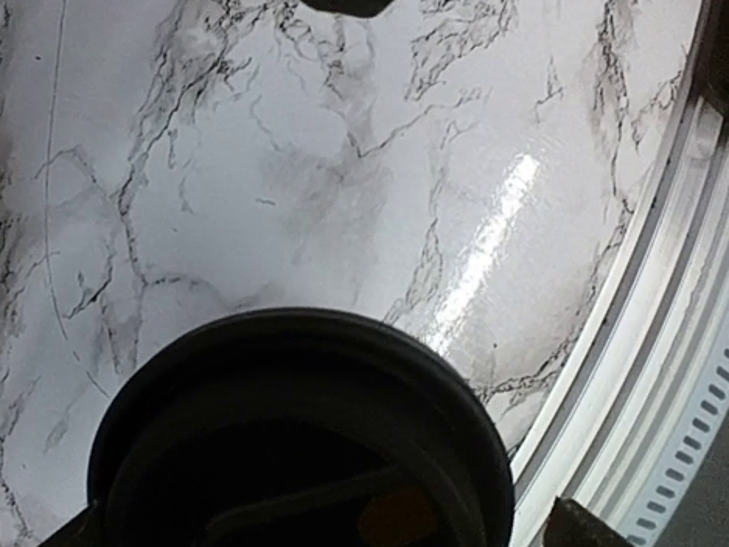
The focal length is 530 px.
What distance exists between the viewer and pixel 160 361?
0.091 meters

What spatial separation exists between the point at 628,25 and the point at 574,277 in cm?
13.2

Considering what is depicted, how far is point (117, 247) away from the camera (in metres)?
0.193

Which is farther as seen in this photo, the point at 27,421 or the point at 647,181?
the point at 647,181

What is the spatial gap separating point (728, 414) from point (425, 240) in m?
0.216

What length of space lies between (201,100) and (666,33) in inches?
9.25

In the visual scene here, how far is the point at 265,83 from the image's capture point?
19.8 centimetres

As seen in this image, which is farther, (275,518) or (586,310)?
(586,310)

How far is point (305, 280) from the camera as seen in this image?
20.6 centimetres

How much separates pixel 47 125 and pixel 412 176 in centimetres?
15.5

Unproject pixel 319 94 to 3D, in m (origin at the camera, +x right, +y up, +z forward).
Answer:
(-0.018, 0.072, 0.202)

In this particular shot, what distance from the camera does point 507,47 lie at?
21.3 centimetres

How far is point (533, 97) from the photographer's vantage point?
21.6cm

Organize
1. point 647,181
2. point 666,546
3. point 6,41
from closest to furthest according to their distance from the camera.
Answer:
point 6,41, point 647,181, point 666,546

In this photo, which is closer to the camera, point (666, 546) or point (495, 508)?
point (495, 508)

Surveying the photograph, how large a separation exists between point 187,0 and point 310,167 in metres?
0.090

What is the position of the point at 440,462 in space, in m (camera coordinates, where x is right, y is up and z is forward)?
(0.013, -0.032, 0.085)

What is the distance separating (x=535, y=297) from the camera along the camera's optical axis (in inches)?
8.73

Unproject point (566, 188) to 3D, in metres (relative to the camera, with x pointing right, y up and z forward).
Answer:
(0.090, 0.037, 0.221)

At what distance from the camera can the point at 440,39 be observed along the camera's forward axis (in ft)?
0.683

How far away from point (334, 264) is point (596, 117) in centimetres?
13.9

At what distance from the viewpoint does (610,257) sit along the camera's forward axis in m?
0.227

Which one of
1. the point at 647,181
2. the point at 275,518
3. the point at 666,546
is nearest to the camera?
the point at 275,518
